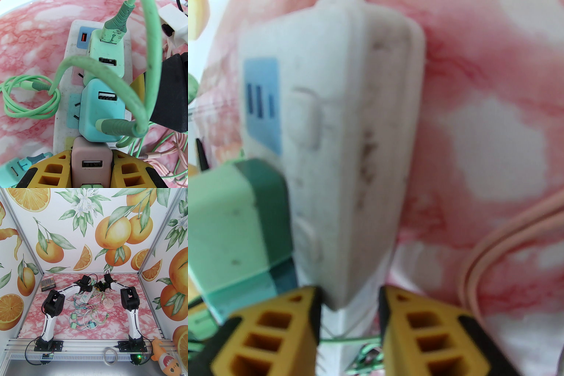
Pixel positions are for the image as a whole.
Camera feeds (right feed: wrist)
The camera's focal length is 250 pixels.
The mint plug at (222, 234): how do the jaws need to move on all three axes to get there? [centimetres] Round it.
4cm to the left, 4cm up, 1cm back.
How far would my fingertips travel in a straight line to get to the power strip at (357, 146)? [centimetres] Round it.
7cm.
